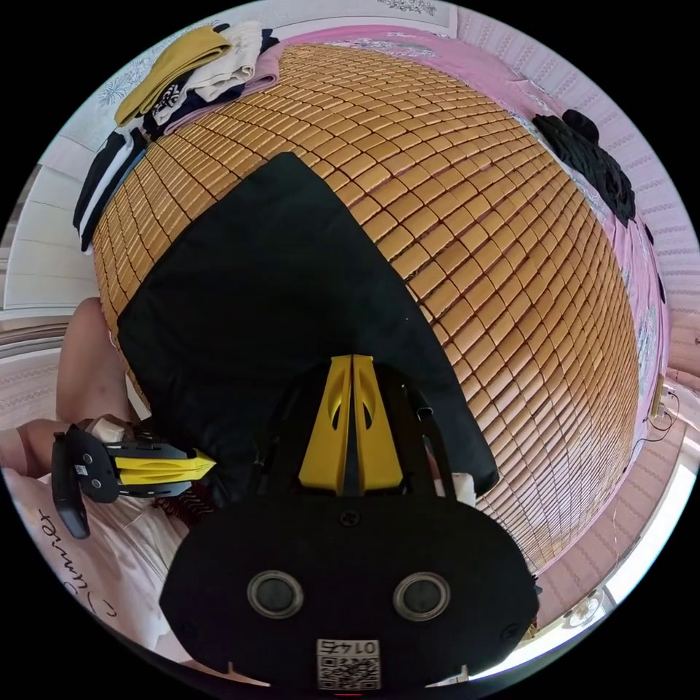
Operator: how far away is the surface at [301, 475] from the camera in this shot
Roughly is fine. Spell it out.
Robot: Fifty-nine millimetres
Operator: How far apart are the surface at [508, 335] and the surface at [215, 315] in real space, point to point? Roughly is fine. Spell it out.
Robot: Two hundred ninety millimetres
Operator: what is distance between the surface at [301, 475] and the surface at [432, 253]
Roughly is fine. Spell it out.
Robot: One hundred ninety-three millimetres
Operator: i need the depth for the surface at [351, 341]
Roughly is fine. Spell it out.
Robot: One hundred sixty-six millimetres
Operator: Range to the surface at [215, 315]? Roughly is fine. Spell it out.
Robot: One hundred sixty-seven millimetres
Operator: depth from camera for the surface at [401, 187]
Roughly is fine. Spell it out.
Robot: One hundred fifty-six millimetres
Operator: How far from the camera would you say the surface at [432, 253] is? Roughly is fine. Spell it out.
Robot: One hundred sixty-five millimetres
